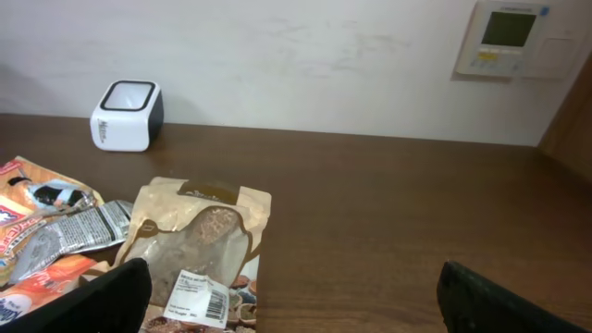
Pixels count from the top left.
Suppose a detector swapped the horizontal pixel positions of the white barcode label at (198, 300) and the packet at (89, 231), with x growing rightward. Would the x-value it gives the packet at (89, 231) be too large or too small?
too large
If the white barcode label at (198, 300) and the packet at (89, 231) were accidentally swapped, on which side of the packet at (89, 231) would the white barcode label at (198, 300) then be, left or right?
left
